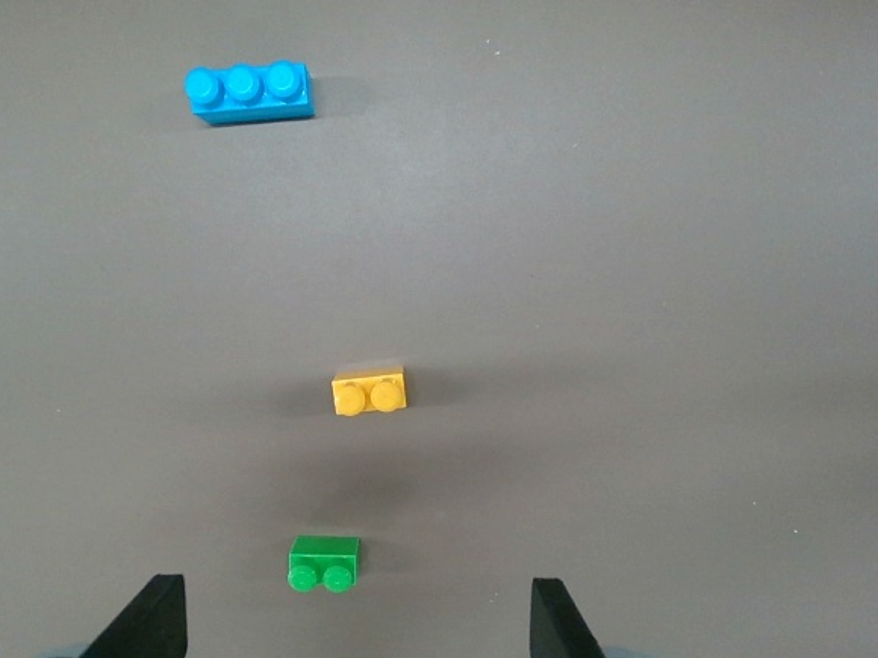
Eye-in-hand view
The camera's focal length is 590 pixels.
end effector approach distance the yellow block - 35.7 cm
